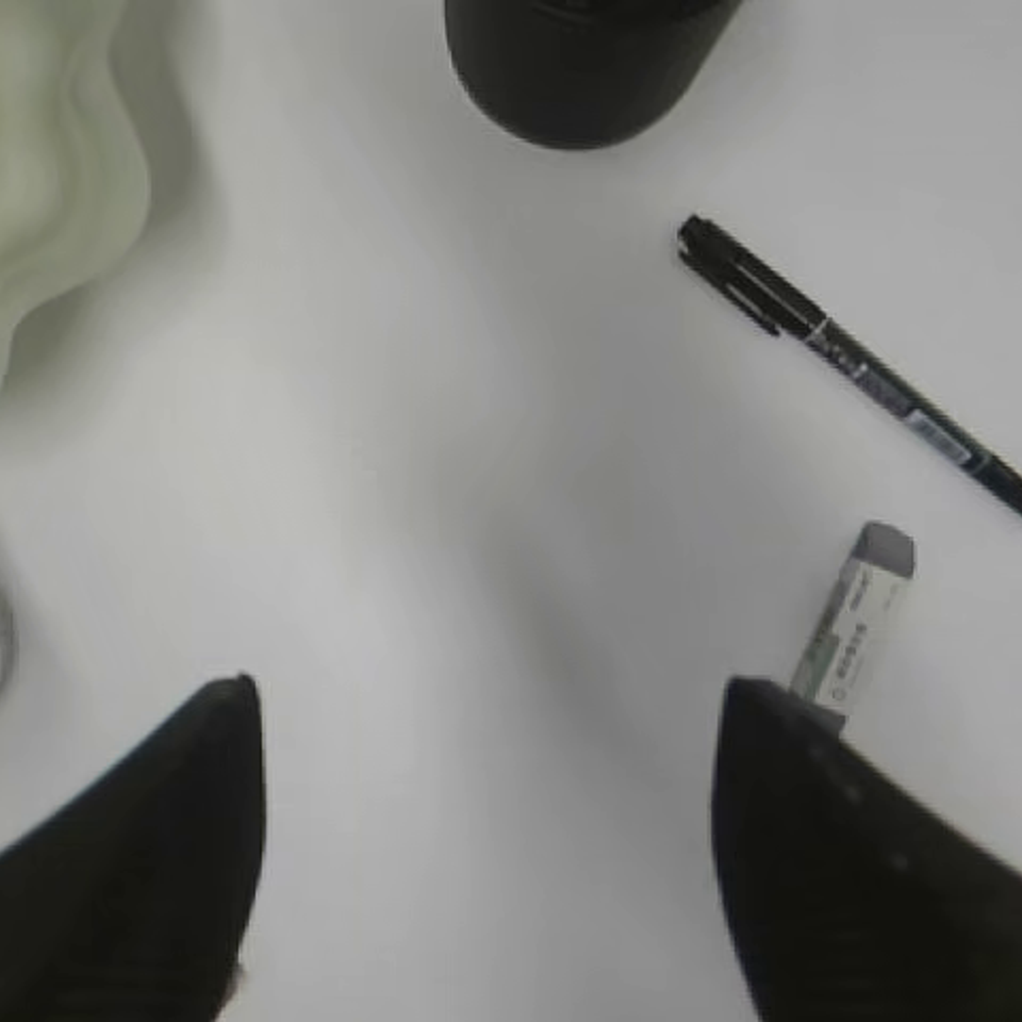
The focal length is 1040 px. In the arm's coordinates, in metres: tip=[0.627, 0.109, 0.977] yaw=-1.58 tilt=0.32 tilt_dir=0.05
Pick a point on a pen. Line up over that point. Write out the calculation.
Pen: pixel (707, 250)
Where the gripper would land: (487, 545)
Gap right in the picture ≈ 0.062 m
Gap up in the picture ≈ 0.088 m
Picture right, in the arm's axes = (cos(yaw), sin(yaw)) = (cos(-1.58), sin(-1.58)) = (-0.009, -1.000)
Picture up, in the arm's axes = (-sin(yaw), cos(yaw)) = (1.000, -0.009)
Move = gap right × picture right + gap up × picture up = 0.062 × (-0.009, -1.000) + 0.088 × (1.000, -0.009) = (0.087, -0.063) m
Target = tip + move = (0.627, 0.109) + (0.087, -0.063) = (0.714, 0.046) m
Length of the move = √(0.087² + (-0.063)²) = 0.107 m
Lined up before moving (within 0.02 m)? 0.107 ≥ 0.02, so no
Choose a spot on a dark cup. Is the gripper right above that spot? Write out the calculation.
Dark cup: pixel (565, 73)
Where the gripper would land: (487, 545)
Gap right in the picture ≈ 0.017 m
Gap up in the picture ≈ 0.120 m
Picture right, in the arm's axes = (cos(yaw), sin(yaw)) = (cos(-1.58), sin(-1.58)) = (-0.009, -1.000)
Picture up, in the arm's axes = (-sin(yaw), cos(yaw)) = (1.000, -0.009)
Move = gap right × picture right + gap up × picture up = 0.017 × (-0.009, -1.000) + 0.120 × (1.000, -0.009) = (0.120, -0.018) m
Target = tip + move = (0.627, 0.109) + (0.120, -0.018) = (0.747, 0.091) m
Length of the move = √(0.120² + (-0.018)²) = 0.121 m
Lined up (within 0.02 m)? 0.121 ≥ 0.02, so no
